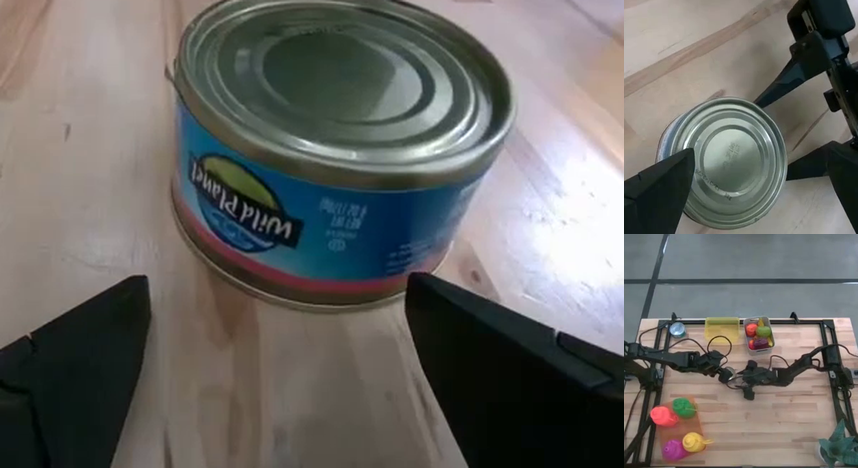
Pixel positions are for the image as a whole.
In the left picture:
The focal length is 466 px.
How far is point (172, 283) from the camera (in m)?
0.12
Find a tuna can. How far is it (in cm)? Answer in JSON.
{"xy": [340, 139], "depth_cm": 9.3}
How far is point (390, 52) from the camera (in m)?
0.11
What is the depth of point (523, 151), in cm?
16.3
